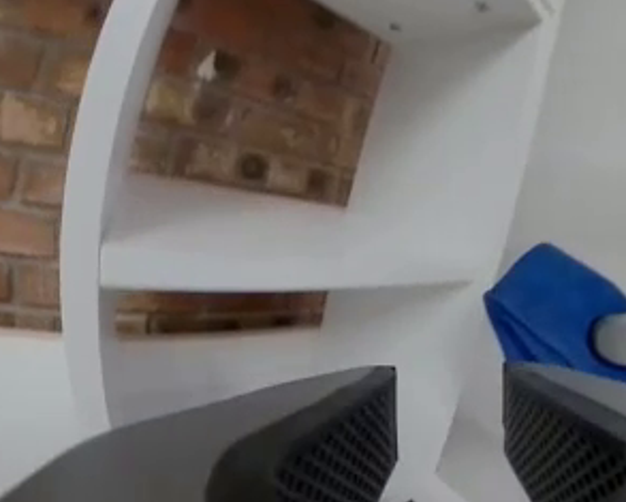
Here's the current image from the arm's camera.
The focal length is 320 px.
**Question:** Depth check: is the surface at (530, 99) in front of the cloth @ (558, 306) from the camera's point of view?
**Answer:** No

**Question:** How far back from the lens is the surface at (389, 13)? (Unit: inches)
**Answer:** About 11.6 in

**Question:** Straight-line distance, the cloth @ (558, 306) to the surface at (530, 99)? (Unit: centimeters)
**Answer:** About 19.4 cm

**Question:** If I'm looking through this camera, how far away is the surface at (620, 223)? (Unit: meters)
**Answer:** About 0.360 m

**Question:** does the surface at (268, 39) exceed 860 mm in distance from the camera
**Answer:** No

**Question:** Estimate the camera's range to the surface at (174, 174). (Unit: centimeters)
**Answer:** About 42.2 cm

